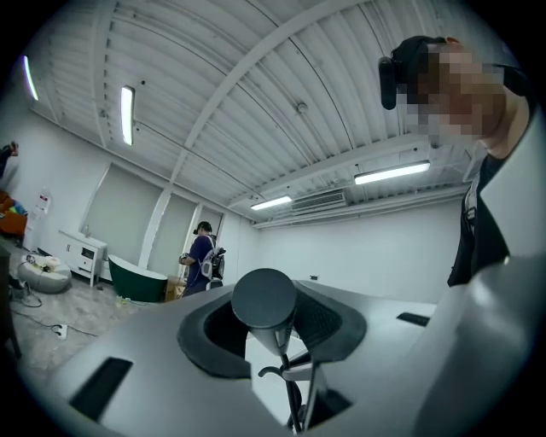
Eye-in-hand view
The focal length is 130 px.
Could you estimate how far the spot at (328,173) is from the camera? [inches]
Its depth is about 84 in.
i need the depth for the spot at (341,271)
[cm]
258 cm or so.
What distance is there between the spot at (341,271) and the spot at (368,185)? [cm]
Looks like 195 cm.
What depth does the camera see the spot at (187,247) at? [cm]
I'd say 302 cm.
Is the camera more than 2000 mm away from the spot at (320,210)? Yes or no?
Yes
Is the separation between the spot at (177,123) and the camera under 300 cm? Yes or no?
Yes
